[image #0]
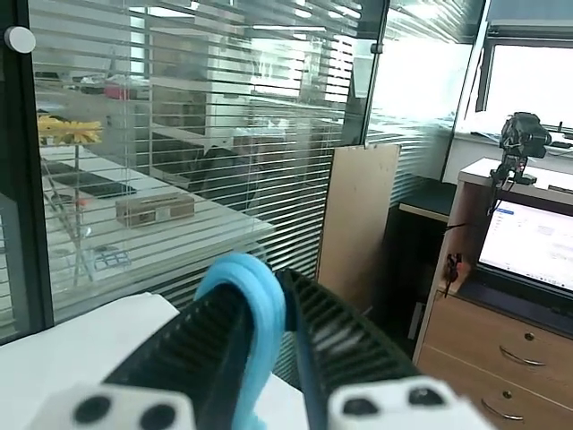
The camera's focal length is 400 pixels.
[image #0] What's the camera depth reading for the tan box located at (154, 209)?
82.1 centimetres
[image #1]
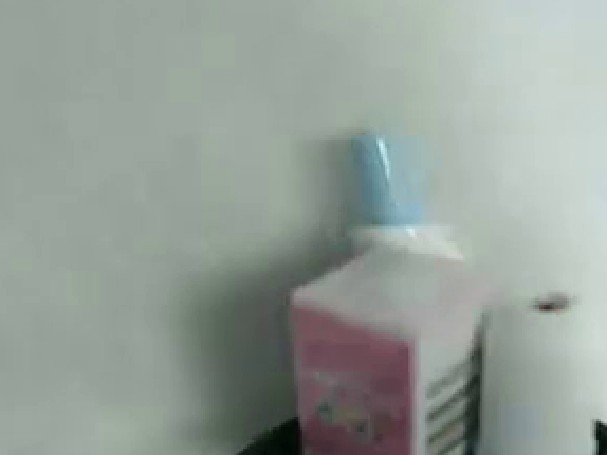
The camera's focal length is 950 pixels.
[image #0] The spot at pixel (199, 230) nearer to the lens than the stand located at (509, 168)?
Yes
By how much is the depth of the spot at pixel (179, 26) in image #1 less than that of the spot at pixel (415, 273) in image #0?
190.3 centimetres
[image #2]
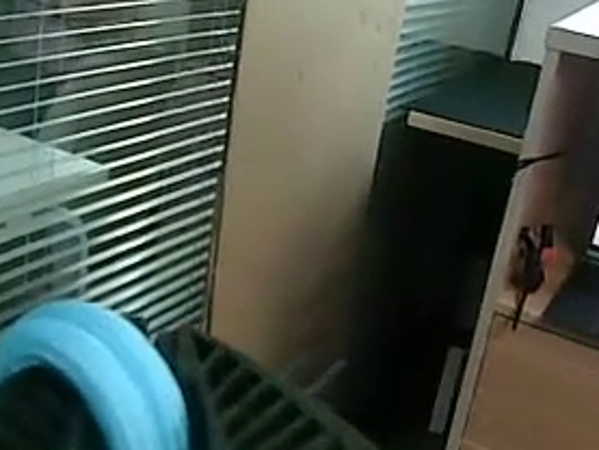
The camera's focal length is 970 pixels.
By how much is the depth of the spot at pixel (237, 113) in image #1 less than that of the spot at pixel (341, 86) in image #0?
110.3 centimetres
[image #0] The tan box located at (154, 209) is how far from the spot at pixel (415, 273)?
152.9 centimetres
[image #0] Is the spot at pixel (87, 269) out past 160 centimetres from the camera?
No
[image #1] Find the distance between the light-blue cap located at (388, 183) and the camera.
12.3 centimetres
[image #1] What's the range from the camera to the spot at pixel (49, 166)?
12.8 centimetres
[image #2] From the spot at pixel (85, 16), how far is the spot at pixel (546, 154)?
70.5 centimetres
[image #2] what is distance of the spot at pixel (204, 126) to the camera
126.8 centimetres
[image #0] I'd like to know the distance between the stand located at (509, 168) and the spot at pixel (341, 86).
55.5 centimetres
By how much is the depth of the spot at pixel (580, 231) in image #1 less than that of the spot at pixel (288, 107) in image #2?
130.8 centimetres
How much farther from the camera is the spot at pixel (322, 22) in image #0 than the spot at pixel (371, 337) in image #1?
98.8 centimetres
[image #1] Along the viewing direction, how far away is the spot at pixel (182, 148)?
12.6 centimetres
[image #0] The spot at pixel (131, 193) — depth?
77.2 centimetres
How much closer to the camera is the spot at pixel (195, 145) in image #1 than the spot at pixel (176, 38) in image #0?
64.1 centimetres
